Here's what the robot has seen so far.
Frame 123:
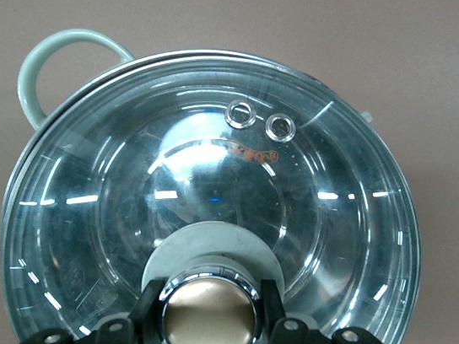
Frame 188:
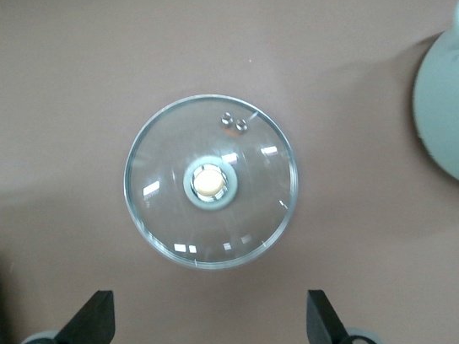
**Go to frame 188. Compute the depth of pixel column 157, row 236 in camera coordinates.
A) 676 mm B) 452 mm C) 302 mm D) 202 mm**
B) 452 mm

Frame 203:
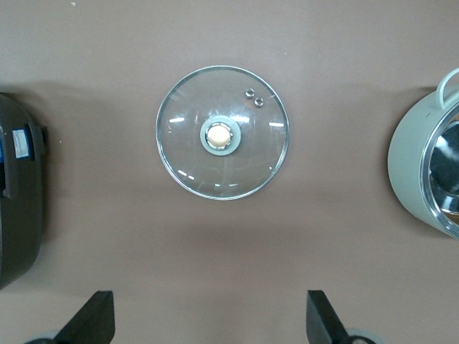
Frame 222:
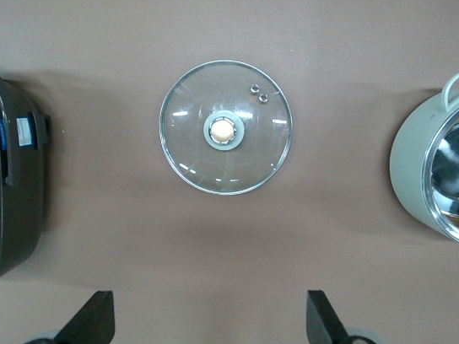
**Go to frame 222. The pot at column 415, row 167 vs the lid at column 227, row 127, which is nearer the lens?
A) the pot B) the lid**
A) the pot

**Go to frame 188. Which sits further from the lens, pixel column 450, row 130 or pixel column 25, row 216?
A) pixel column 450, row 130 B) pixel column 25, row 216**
B) pixel column 25, row 216

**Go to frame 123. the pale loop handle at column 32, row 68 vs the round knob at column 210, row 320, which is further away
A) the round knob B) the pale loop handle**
B) the pale loop handle

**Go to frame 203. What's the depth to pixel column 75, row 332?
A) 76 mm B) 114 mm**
B) 114 mm

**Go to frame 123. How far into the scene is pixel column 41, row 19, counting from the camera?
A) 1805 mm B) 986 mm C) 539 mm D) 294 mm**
D) 294 mm

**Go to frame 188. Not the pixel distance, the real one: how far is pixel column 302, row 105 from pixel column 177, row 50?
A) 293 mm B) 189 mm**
B) 189 mm

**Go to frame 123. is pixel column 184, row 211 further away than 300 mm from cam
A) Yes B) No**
B) No

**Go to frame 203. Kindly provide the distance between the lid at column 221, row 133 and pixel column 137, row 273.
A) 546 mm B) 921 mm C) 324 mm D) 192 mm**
C) 324 mm

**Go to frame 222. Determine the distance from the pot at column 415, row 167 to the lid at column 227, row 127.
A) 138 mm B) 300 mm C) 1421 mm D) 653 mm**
B) 300 mm

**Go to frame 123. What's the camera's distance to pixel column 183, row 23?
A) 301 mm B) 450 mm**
A) 301 mm

